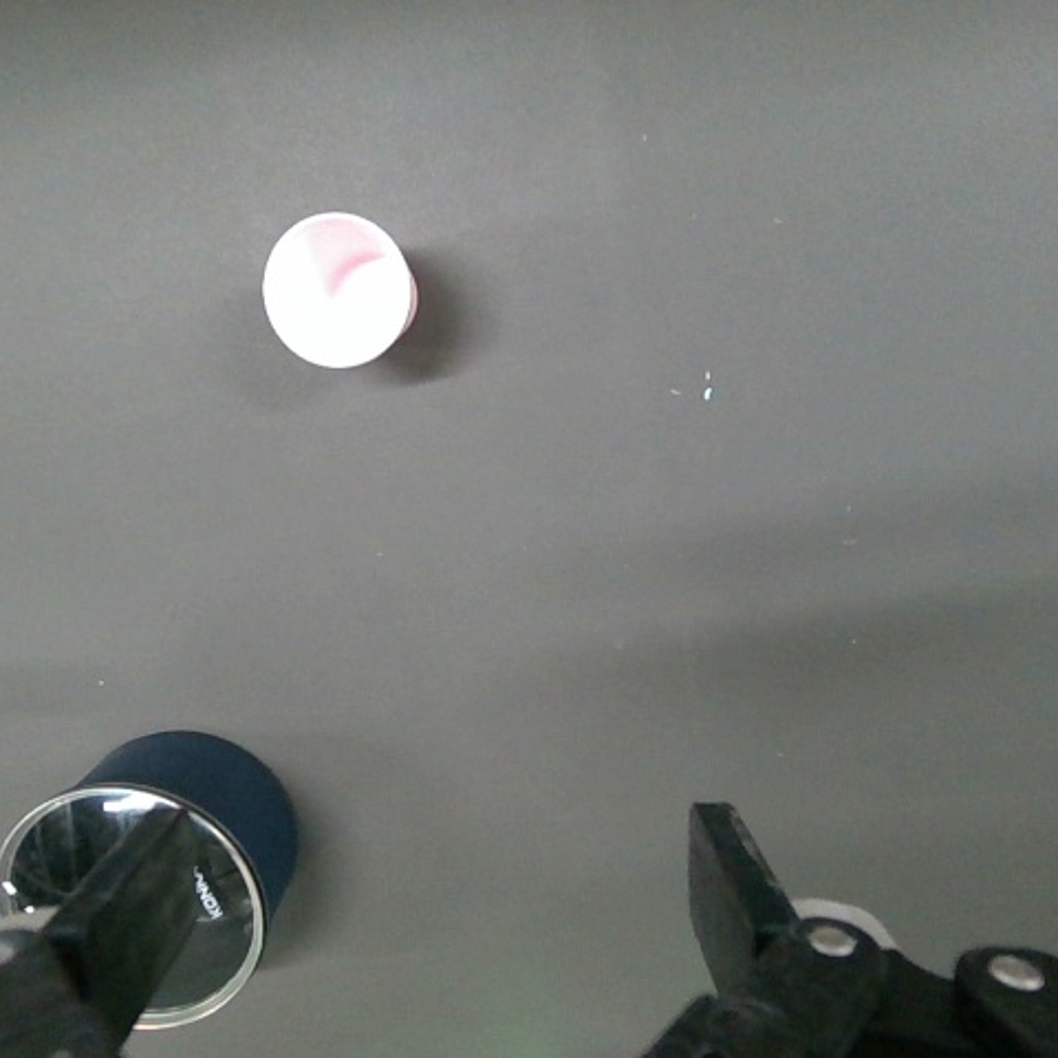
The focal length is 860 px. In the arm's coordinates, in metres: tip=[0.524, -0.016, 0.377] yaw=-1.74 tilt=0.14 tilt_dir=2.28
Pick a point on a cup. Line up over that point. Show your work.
Cup: pixel (338, 285)
Where the gripper would land: (537, 518)
Offset right in the image ≈ -0.114 m
Offset up in the image ≈ 0.142 m
Image right, in the arm's axes = (cos(yaw), sin(yaw)) = (cos(-1.74), sin(-1.74)) = (-0.168, -0.986)
Image up, in the arm's axes = (-sin(yaw), cos(yaw)) = (0.986, -0.168)
Move = offset right · image right + offset up · image up = -0.114 · (-0.168, -0.986) + 0.142 · (0.986, -0.168) = (0.159, 0.089) m
Target = tip + move = (0.524, -0.016) + (0.159, 0.089) = (0.683, 0.073) m
Length of the move = √(0.159² + 0.089²) = 0.182 m
Lined up already (within 0.02 m)? 0.182 ≥ 0.02, so no
